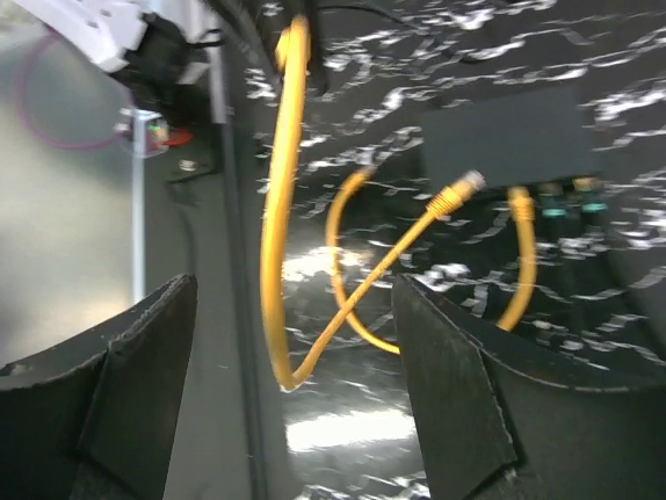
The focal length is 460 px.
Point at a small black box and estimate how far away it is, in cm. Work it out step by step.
Position in the image: (522, 139)
Edge pixels: (425, 161), (585, 129)
Span in the image = √((585 − 425)² + (161 − 129)²) = 163 px
Real span ≈ 15.6 cm
Depth = focal length × real span / span in the image = 460 × 15.6 / 163 = 44.0 cm
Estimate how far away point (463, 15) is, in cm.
54.9
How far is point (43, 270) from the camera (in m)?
0.61
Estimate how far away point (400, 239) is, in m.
0.48
